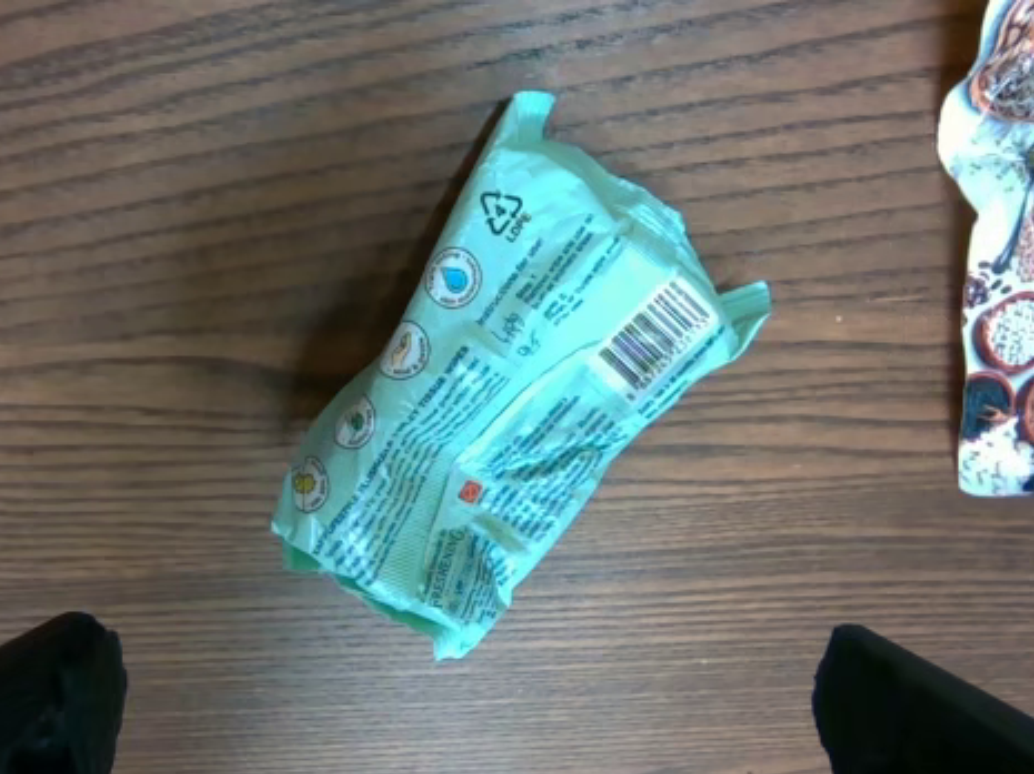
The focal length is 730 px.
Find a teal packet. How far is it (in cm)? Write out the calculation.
Pixel: (565, 325)
Edge pixels: (386, 615), (648, 194)
Span in pixels = √((648 − 386)² + (615 − 194)²) = 496 px
True span ≈ 11.9 cm
Distance from the camera = focal length × true span ÷ span in pixels = 730 × 11.9 ÷ 496 = 17.5 cm
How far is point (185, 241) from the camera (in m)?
0.18
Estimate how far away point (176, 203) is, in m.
0.17
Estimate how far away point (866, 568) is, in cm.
22.1
